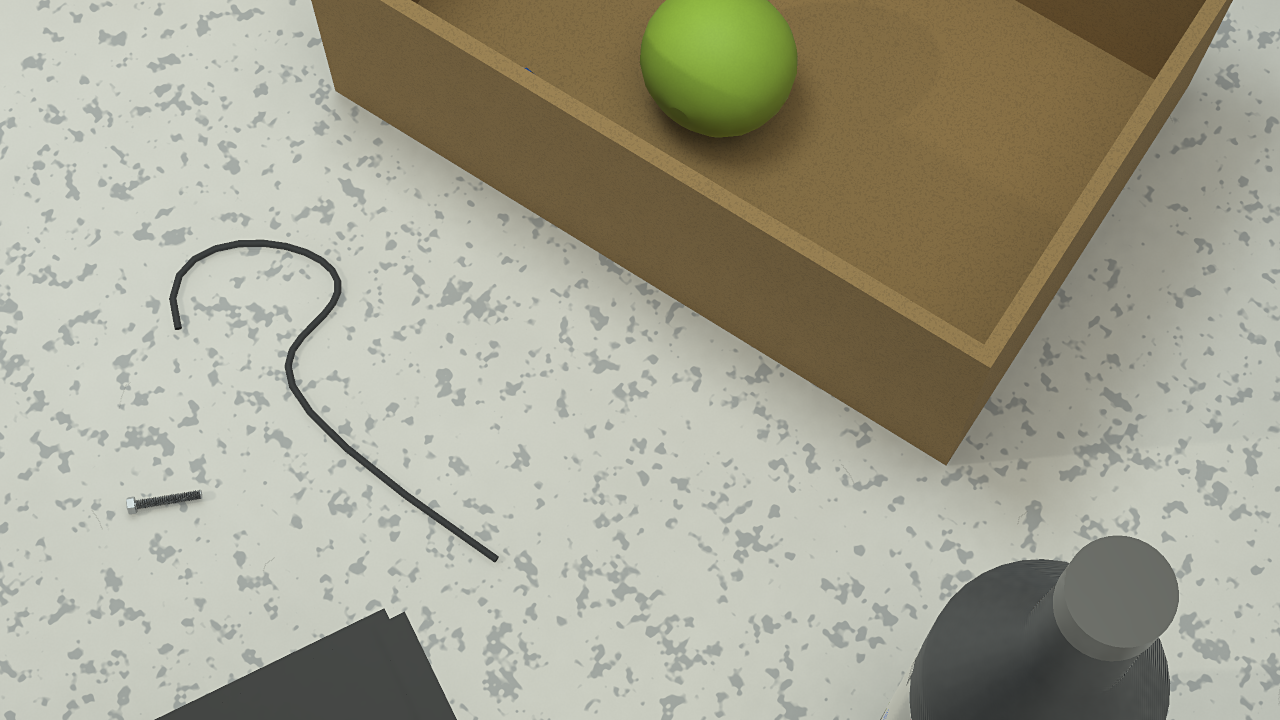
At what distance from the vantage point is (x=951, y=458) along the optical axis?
0.936 meters

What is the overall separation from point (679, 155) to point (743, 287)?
0.099 m

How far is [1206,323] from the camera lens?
3.135 ft

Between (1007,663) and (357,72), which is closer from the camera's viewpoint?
(1007,663)

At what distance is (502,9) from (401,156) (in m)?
0.079

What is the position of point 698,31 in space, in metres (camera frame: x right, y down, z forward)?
(0.023, -0.130, 0.925)

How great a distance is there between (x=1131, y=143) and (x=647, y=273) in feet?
0.678

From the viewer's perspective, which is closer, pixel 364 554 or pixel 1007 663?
pixel 1007 663

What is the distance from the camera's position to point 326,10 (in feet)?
2.988

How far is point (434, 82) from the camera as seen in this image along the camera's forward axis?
90.8 centimetres

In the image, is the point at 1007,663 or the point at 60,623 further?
the point at 60,623

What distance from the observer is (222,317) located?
0.954m

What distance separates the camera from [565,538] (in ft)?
3.032

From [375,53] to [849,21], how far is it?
0.687 ft

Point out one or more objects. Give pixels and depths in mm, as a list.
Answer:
- bolt [161, 500]: 923 mm

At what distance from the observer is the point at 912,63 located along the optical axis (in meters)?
0.990

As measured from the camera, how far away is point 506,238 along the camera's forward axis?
0.966 m

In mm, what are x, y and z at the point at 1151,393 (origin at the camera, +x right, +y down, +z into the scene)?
(207, 14, 945)
